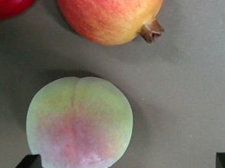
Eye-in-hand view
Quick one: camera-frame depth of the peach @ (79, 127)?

about 20.6 centimeters

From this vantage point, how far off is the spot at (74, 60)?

about 26.5 centimeters

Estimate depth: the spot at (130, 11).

about 18.7 centimeters

